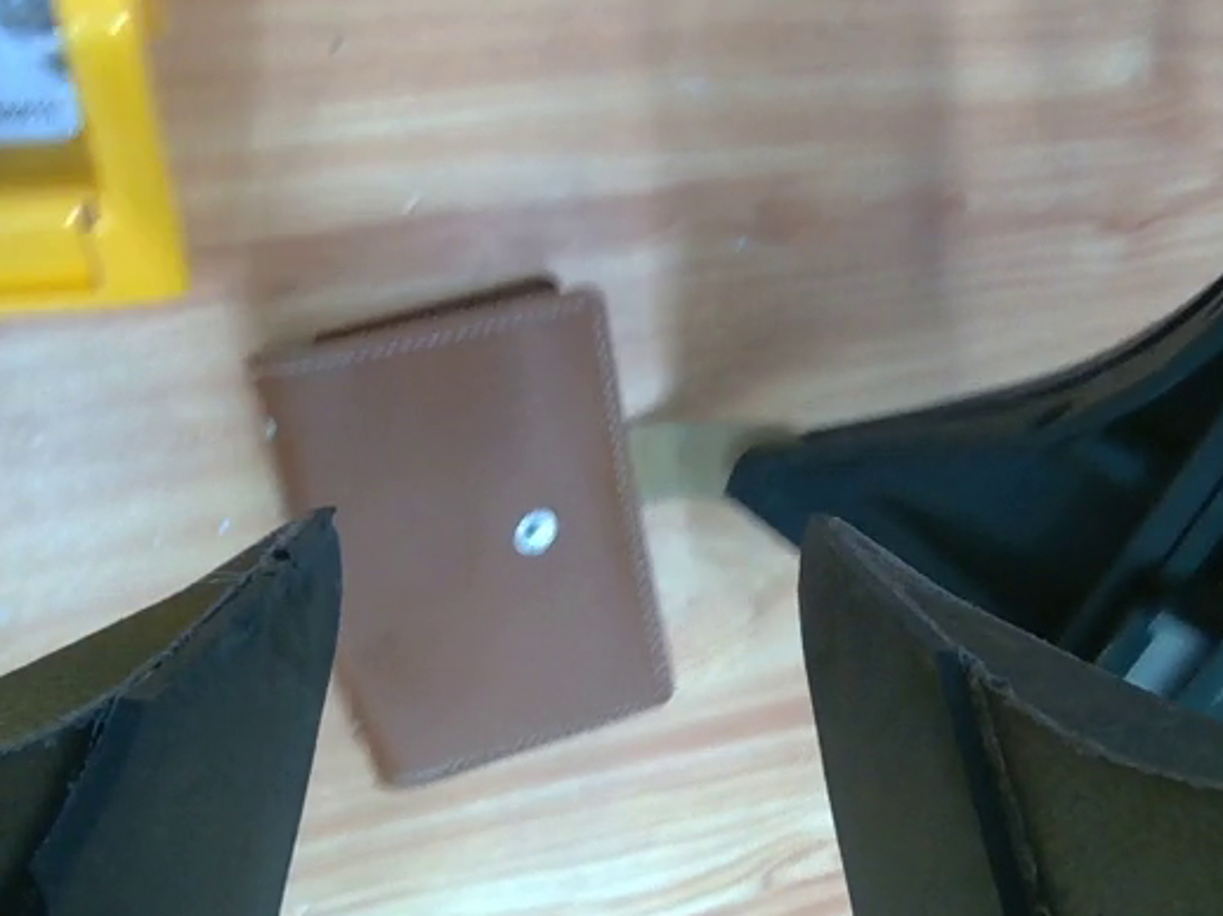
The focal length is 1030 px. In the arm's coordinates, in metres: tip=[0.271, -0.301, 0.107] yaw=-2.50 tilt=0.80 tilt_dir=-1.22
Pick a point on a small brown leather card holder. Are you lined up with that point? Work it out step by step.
Small brown leather card holder: pixel (445, 409)
Spot straight below the gripper: (457, 440)
Gap right in the picture ≈ -0.002 m
Gap up in the picture ≈ 0.007 m
Picture right, in the arm's axes = (cos(yaw), sin(yaw)) = (cos(-2.50), sin(-2.50)) = (-0.801, -0.598)
Picture up, in the arm's axes = (-sin(yaw), cos(yaw)) = (0.598, -0.801)
Move = gap right * picture right + gap up * picture up = -0.002 * (-0.801, -0.598) + 0.007 * (0.598, -0.801) = (0.006, -0.004) m
Target = tip + move = (0.271, -0.301) + (0.006, -0.004) = (0.277, -0.305) m
Length of the move = sqrt(0.006^2 + (-0.004)^2) = 0.007 m
Lined up (within 0.02 m)? 0.007 < 0.02, so yes
